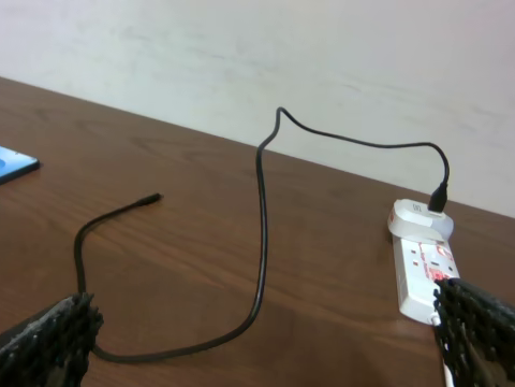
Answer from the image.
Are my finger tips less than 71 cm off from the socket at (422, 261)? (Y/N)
Y

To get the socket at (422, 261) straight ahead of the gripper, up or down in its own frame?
down

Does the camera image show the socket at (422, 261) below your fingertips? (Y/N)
N

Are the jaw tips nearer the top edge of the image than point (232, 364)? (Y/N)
Y

